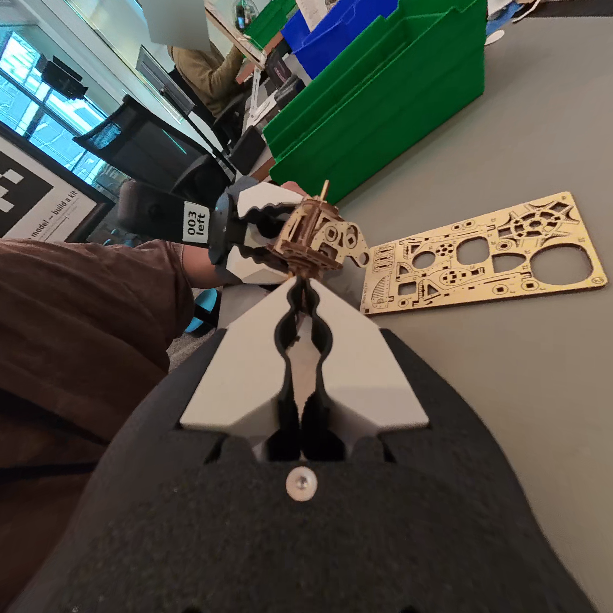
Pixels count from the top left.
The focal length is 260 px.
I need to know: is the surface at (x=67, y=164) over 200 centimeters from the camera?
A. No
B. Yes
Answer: B.
